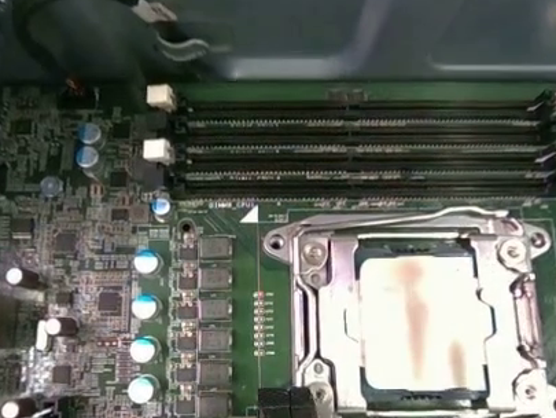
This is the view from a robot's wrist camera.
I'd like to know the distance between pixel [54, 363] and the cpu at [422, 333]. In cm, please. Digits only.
12.3
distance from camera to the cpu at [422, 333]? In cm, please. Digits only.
18.2
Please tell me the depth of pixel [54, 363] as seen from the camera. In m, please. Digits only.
0.181
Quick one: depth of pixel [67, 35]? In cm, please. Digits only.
17.3
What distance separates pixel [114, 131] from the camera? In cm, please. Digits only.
20.1
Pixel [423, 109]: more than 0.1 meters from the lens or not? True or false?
true
